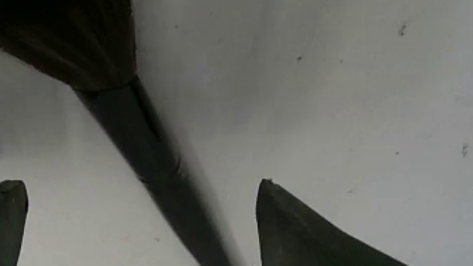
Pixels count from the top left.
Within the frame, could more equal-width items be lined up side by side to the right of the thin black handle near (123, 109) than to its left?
Yes
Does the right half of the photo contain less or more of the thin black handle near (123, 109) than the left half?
Less
